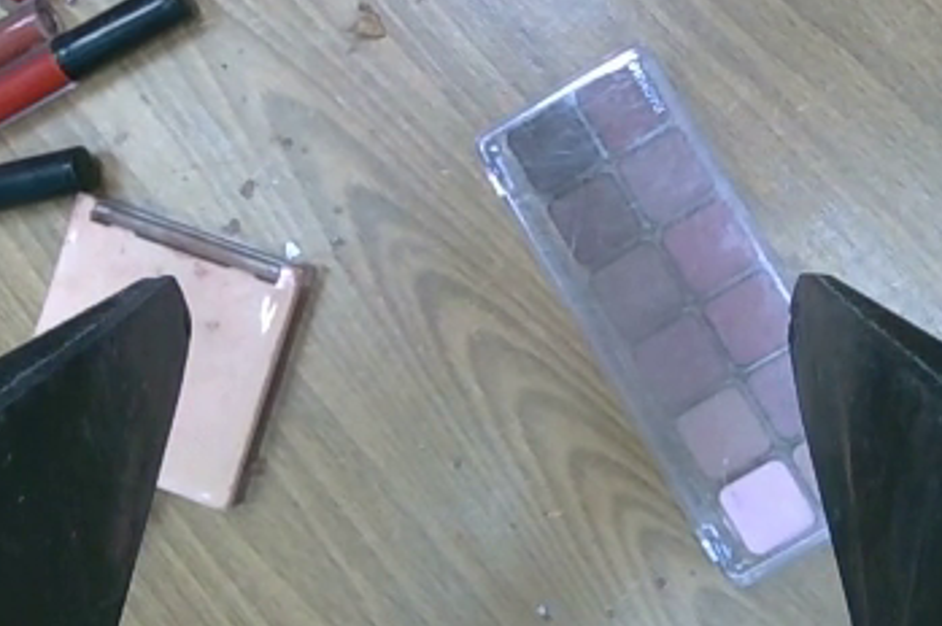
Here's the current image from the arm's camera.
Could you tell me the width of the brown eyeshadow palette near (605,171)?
50 mm.
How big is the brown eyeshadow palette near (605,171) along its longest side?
130 mm.
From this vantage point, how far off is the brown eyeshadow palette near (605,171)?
274 mm.
